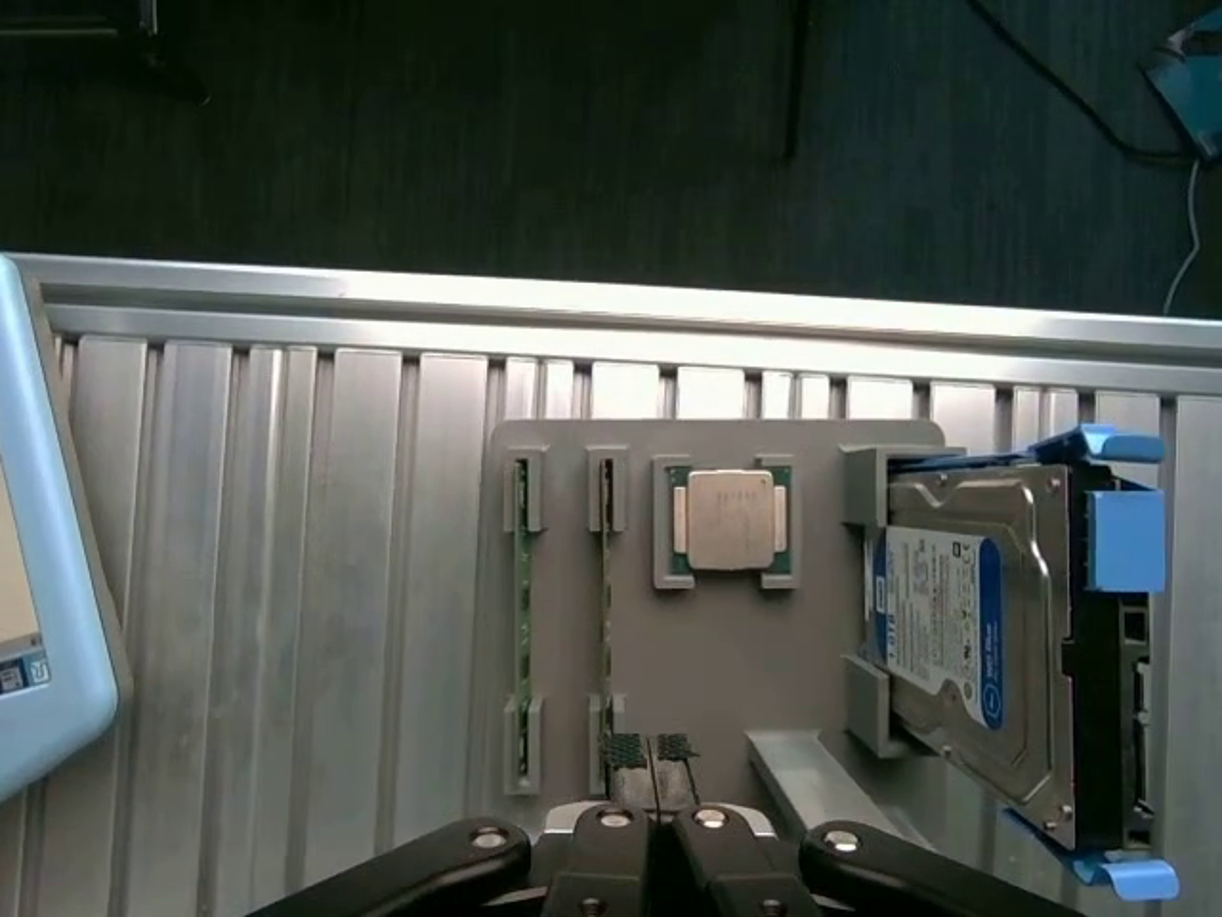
Q1. If this image were displayed mirrored, would the hard drive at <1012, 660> show up on the left or right half?
A1. left

Q2. Which side of the square silver processor chip at <732, 505> would I tap, left or right as seen in the image, to move it farther from the hard drive?
A2. right

Q3. If you cropped rows off the top of the photo one at a time, which of the hard drive or the square silver processor chip at <732, 505> would disappear first?
A3. the square silver processor chip

